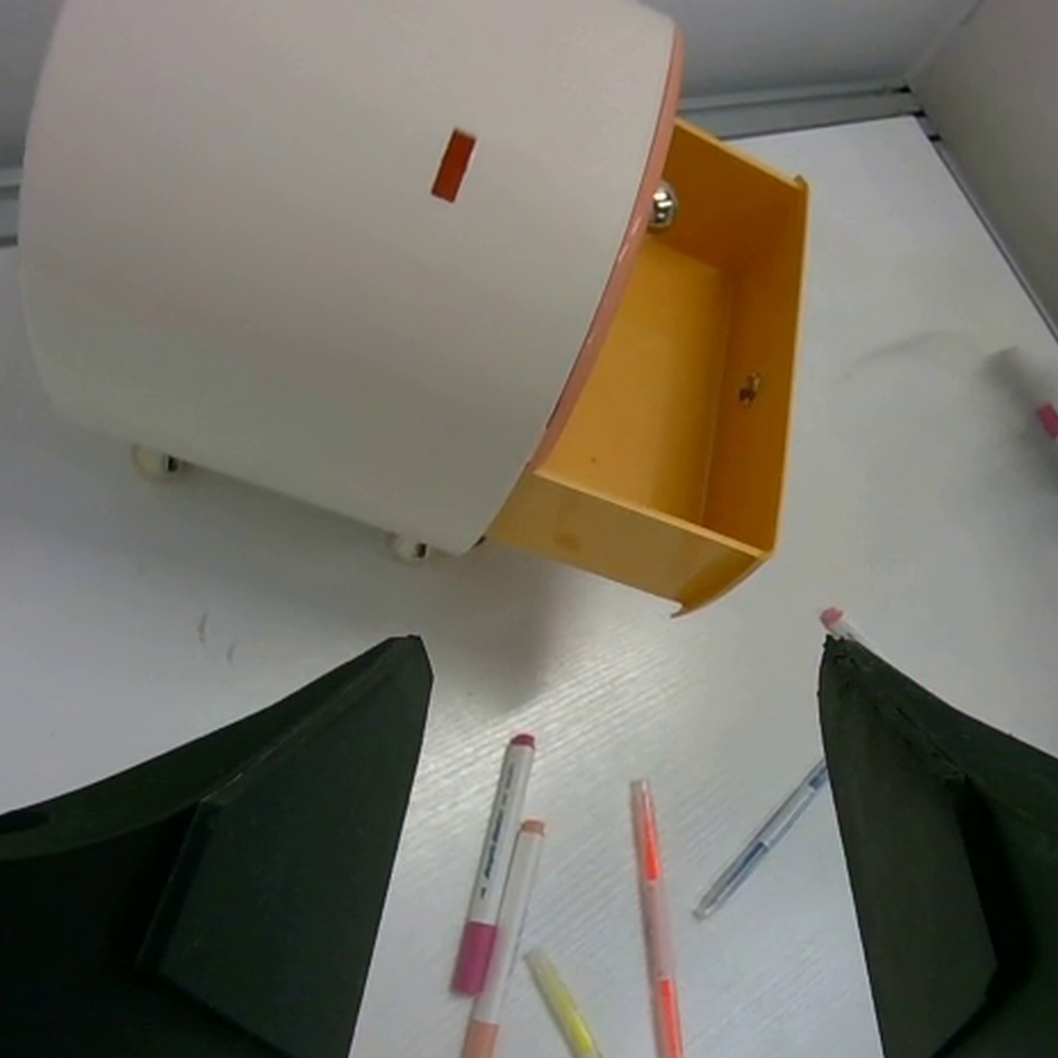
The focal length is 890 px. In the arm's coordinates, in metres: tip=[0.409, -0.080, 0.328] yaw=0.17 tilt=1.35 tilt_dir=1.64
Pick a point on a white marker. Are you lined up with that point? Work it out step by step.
White marker: at (481, 927)
Going straight down, the gripper lands at: (362, 871)
Gap right in the image ≈ 0.057 m
Gap up in the image ≈ -0.023 m
Image right, in the arm's axes = (cos(yaw), sin(yaw)) = (cos(0.17), sin(0.17)) = (0.986, 0.169)
Image up, in the arm's axes = (-sin(yaw), cos(yaw)) = (-0.169, 0.986)
Move = gap right · image right + gap up · image up = 0.057 · (0.986, 0.169) + (-0.023) · (-0.169, 0.986) = (0.060, -0.013) m
Target = tip + move = (0.409, -0.080) + (0.060, -0.013) = (0.469, -0.093) m
Distance to move = √(0.060² + (-0.013)²) = 0.061 m
Lined up (within 0.02 m)? 0.061 ≥ 0.02, so no
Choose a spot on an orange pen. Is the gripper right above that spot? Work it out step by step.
Orange pen: at (649, 847)
Going straight down, the gripper lands at: (362, 871)
Gap right in the image ≈ 0.145 m
Gap up in the image ≈ 0.018 m
Image right, in the arm's axes = (cos(yaw), sin(yaw)) = (cos(0.17), sin(0.17)) = (0.986, 0.169)
Image up, in the arm's axes = (-sin(yaw), cos(yaw)) = (-0.169, 0.986)
Move = gap right · image right + gap up · image up = 0.145 · (0.986, 0.169) + 0.018 · (-0.169, 0.986) = (0.140, 0.042) m
Target = tip + move = (0.409, -0.080) + (0.140, 0.042) = (0.549, -0.038) m
Distance to move = √(0.140² + 0.042²) = 0.146 m
Lined up (within 0.02 m)? 0.146 ≥ 0.02, so no
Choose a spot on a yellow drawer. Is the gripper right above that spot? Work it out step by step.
Yellow drawer: at (674, 431)
Going straight down, the gripper lands at: (362, 871)
Gap right in the image ≈ 0.111 m
Gap up in the image ≈ 0.202 m
Image right, in the arm's axes = (cos(yaw), sin(yaw)) = (cos(0.17), sin(0.17)) = (0.986, 0.169)
Image up, in the arm's axes = (-sin(yaw), cos(yaw)) = (-0.169, 0.986)
Move = gap right · image right + gap up · image up = 0.111 · (0.986, 0.169) + 0.202 · (-0.169, 0.986) = (0.075, 0.218) m
Target = tip + move = (0.409, -0.080) + (0.075, 0.218) = (0.484, 0.138) m
Distance to move = √(0.075² + 0.218²) = 0.231 m
Lined up (within 0.02 m)? 0.231 ≥ 0.02, so no
